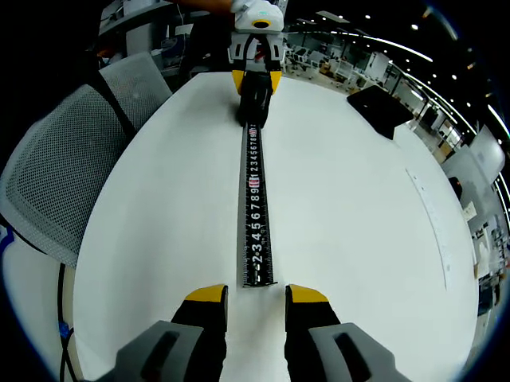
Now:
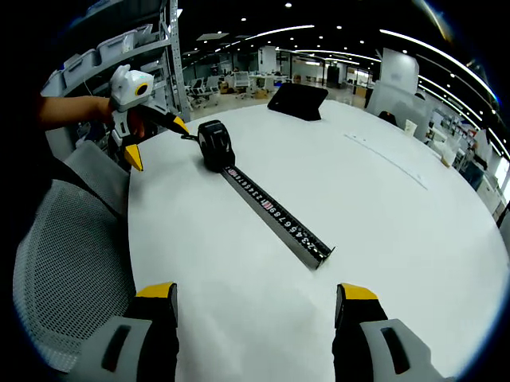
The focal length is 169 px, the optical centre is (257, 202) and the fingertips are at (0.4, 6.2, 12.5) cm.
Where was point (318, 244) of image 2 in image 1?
[266, 264]
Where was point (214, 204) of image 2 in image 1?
[211, 153]
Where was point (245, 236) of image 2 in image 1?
[208, 201]
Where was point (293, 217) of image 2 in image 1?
[267, 213]
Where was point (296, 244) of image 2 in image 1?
[242, 244]
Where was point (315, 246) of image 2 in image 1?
[261, 262]
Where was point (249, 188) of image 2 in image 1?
[253, 154]
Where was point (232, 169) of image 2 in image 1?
[255, 128]
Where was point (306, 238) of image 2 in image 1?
[260, 246]
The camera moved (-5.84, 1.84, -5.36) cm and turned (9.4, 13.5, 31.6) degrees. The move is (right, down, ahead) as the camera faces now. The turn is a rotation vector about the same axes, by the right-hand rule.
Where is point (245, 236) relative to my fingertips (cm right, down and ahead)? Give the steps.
In image 1: (208, 201)
Lens distortion: small
Without the rotation = (208, 201) rotated by (-9.4, -13.5, -31.6) degrees = (177, 270)
Disparity in x = 177 - 245 = -68 px
Pixels from centre = 177 - 257 = -80 px
Depth = (focal length * move right - pixels from centre * move ahead) / disparity = (169 * (-5.84) - (-80) * (-5.36)) / (-68) = (-986.96 - 428.8) / (-68) = -1415.76 / (-68) = 20.8 cm
Right of the camera = (x - centre x) * depth / focal length = (245 - 257) * 20.8 / 169 = -1.5 cm
Down from the camera = (y - centre y) * depth / focal length = (236 - 202) * 20.8 / 169 = 4.2 cm
From the fingertips = (right, down, depth) - fingertips = (-1.5, 4.2, 20.8) - (0.4, 6.2, 12.5) = (-1.9, -2.0, 8.3) cm
Between the fingers? no
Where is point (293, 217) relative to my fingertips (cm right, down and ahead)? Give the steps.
In image 1: (267, 213)
Lens distortion: small
Without the rotation = (267, 213) rotated by (-9.4, -13.5, -31.6) degrees = (241, 244)
Disparity in x = 241 - 293 = -52 px
Pixels from centre = 241 - 257 = -16 px
Depth = (focal length * move right - pixels from centre * move ahead) / disparity = (169 * (-5.84) - (-16) * (-5.36)) / (-52) = (-986.96 - 85.76) / (-52) = -1072.72 / (-52) = 20.6 cm
Right of the camera = (x - centre x) * depth / focal length = (293 - 257) * 20.6 / 169 = 4.4 cm
Down from the camera = (y - centre y) * depth / focal length = (217 - 202) * 20.6 / 169 = 1.8 cm
From the fingertips = (right, down, depth) - fingertips = (4.4, 1.8, 20.6) - (0.4, 6.2, 12.5) = (4.0, -4.4, 8.1) cm
Between the fingers? no
